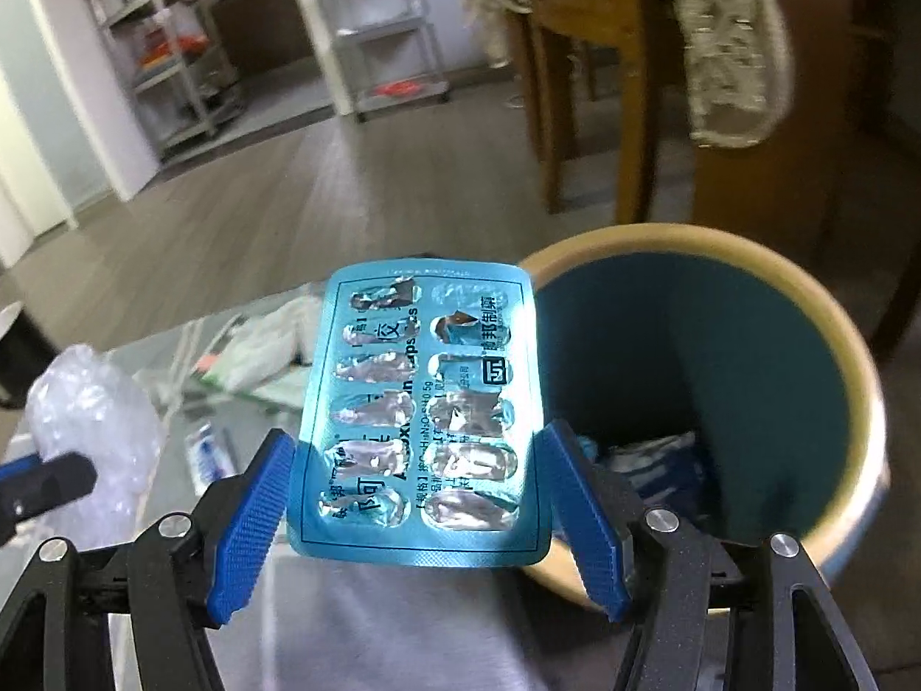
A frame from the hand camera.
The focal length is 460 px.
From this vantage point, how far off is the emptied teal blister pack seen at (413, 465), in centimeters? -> about 11.2 cm
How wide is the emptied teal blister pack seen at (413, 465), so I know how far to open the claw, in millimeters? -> about 66 mm
